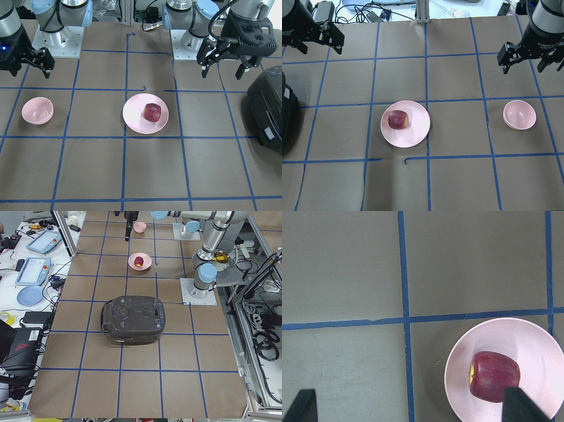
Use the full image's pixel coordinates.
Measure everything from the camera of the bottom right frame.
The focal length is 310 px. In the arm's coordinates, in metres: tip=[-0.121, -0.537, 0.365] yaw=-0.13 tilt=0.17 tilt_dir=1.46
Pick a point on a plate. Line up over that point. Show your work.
Plate: at (540, 350)
Spot straight below the gripper: (399, 337)
Error right in the picture ≈ 0.232 m
Error up in the picture ≈ -0.024 m
Picture right, in the arm's axes = (cos(yaw), sin(yaw)) = (cos(-0.13), sin(-0.13)) = (0.992, -0.130)
Picture up, in the arm's axes = (-sin(yaw), cos(yaw)) = (0.130, 0.992)
Move = error right × picture right + error up × picture up = 0.232 × (0.992, -0.130) + (-0.024) × (0.130, 0.992) = (0.227, -0.054) m
Goal = tip + move = (-0.121, -0.537) + (0.227, -0.054) = (0.106, -0.591) m
Distance to move = √(0.227² + (-0.054)²) = 0.233 m
Lined up before the move (within 0.02 m)? 0.233 ≥ 0.02, so no
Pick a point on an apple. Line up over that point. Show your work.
Apple: at (494, 375)
Spot straight below the gripper: (399, 337)
Error right in the picture ≈ 0.135 m
Error up in the picture ≈ -0.052 m
Picture right, in the arm's axes = (cos(yaw), sin(yaw)) = (cos(-0.13), sin(-0.13)) = (0.992, -0.130)
Picture up, in the arm's axes = (-sin(yaw), cos(yaw)) = (0.130, 0.992)
Move = error right × picture right + error up × picture up = 0.135 × (0.992, -0.130) + (-0.052) × (0.130, 0.992) = (0.127, -0.069) m
Goal = tip + move = (-0.121, -0.537) + (0.127, -0.069) = (0.006, -0.606) m
Distance to move = √(0.127² + (-0.069)²) = 0.145 m
Lined up before the move (within 0.02 m)? 0.145 ≥ 0.02, so no
